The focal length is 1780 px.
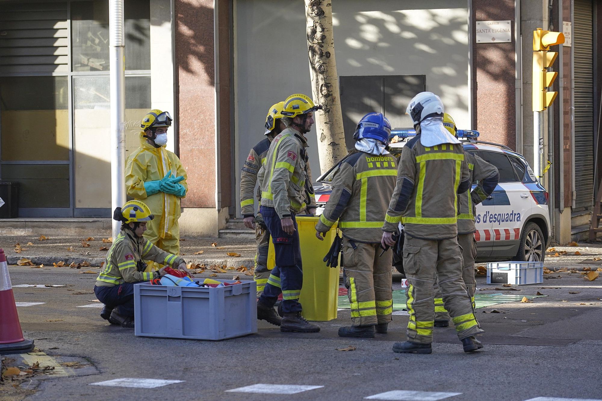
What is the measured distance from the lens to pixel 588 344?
14164 millimetres

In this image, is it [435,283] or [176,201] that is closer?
[435,283]

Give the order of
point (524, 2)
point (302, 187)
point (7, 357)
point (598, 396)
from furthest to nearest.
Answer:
point (524, 2)
point (302, 187)
point (7, 357)
point (598, 396)

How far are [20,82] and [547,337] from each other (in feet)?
78.0

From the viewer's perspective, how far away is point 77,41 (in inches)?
1422

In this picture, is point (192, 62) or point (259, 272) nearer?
point (259, 272)

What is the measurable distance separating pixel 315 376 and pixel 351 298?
2917 mm

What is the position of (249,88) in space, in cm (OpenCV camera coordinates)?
(-101, -220, 3506)

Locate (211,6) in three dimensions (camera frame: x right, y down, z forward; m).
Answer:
(-1.67, -3.62, 33.34)

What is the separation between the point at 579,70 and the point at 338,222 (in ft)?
75.7

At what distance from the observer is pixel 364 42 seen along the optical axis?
3428cm

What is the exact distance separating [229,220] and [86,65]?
4.71m

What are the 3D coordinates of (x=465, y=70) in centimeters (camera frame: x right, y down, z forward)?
(310, -245, 3375)

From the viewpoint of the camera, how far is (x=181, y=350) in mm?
14102

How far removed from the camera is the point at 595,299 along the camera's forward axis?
19.5 metres

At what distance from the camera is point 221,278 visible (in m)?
23.9

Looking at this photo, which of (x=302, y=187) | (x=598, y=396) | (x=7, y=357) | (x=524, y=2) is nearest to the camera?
(x=598, y=396)

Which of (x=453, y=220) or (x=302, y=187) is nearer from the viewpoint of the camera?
(x=453, y=220)

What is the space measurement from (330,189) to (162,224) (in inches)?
218

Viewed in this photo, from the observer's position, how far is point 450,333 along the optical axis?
50.8 feet

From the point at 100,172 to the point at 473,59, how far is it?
27.6ft

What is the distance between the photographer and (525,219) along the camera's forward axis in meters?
24.7

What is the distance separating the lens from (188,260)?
2698 centimetres
